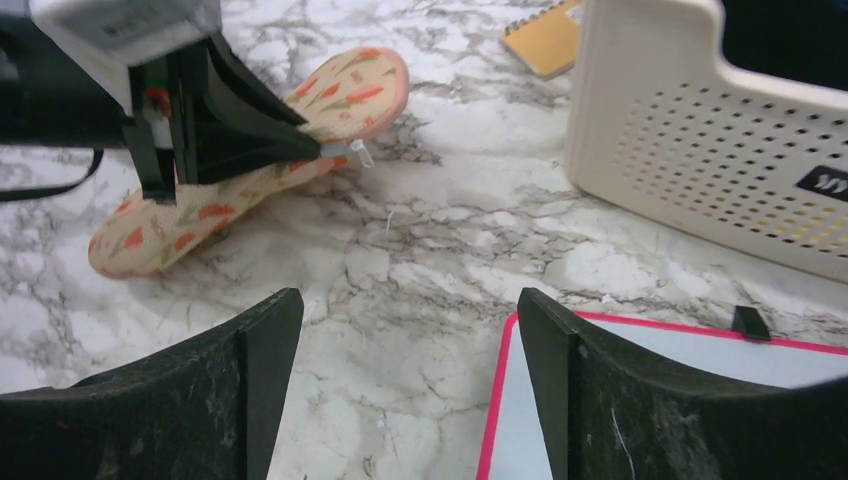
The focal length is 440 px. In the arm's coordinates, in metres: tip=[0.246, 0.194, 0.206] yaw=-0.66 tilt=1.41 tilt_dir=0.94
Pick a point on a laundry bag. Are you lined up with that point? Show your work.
Laundry bag: pixel (350, 90)
Spot straight below the gripper: (458, 400)
Offset right in the picture ≈ -0.058 m
Offset up in the picture ≈ 0.199 m
Picture right, in the arm's axes = (cos(yaw), sin(yaw)) = (cos(-0.66), sin(-0.66)) = (0.790, -0.613)
Picture up, in the arm's axes = (-sin(yaw), cos(yaw)) = (0.613, 0.790)
Move = offset right × picture right + offset up × picture up = -0.058 × (0.790, -0.613) + 0.199 × (0.613, 0.790) = (0.076, 0.193) m
New position = tip + move = (0.246, 0.194) + (0.076, 0.193) = (0.322, 0.387) m
Distance to move = √(0.076² + 0.193²) = 0.207 m
Lined up (within 0.02 m)? 0.207 ≥ 0.02, so no
